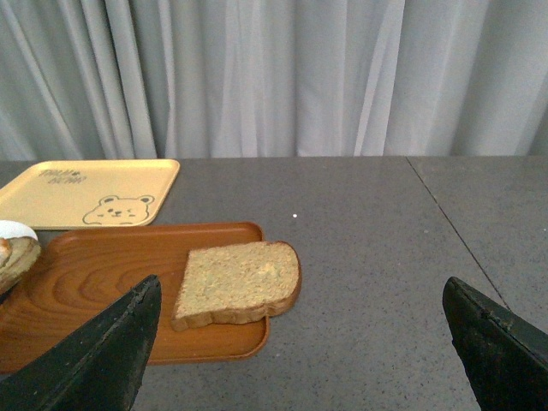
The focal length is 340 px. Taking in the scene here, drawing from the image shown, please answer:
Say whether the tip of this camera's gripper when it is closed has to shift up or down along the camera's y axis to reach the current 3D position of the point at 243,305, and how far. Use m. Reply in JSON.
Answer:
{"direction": "down", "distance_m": 0.080}

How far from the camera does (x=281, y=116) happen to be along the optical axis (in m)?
0.702

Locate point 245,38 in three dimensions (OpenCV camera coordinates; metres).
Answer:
(-0.051, -0.300, 0.596)

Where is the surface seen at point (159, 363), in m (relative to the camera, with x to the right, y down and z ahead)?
(-0.114, 0.154, 0.338)

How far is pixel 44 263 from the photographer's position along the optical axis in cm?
46.2

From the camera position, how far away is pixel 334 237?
503mm

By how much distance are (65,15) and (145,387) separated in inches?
23.79

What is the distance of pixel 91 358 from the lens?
6.7 centimetres

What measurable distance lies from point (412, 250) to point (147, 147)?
0.558m

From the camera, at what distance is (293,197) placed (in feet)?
1.968

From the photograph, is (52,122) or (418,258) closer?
(418,258)

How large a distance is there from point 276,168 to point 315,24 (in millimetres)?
267

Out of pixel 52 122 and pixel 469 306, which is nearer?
pixel 469 306

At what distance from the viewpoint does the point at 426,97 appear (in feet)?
2.113

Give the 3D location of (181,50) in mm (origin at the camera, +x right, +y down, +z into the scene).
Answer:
(-170, -293, 622)

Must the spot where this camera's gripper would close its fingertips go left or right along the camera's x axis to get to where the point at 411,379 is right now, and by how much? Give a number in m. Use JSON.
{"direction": "right", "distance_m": 0.123}

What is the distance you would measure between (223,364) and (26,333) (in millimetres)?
223

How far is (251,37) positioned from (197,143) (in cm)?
24.5

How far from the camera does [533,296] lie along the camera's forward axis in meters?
0.406

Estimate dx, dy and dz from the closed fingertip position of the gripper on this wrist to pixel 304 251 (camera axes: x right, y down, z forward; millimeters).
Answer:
(34, 36, 378)

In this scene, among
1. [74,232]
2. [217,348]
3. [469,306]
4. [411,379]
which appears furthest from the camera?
[74,232]

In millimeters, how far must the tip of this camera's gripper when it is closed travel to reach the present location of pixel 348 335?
296

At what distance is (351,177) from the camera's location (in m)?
0.658

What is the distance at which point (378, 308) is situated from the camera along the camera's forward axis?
394mm

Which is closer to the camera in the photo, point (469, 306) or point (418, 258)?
point (469, 306)

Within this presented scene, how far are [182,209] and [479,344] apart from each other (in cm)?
53.1

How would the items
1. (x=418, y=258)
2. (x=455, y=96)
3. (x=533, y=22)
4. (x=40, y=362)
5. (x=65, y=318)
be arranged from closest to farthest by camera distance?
(x=40, y=362), (x=65, y=318), (x=418, y=258), (x=533, y=22), (x=455, y=96)
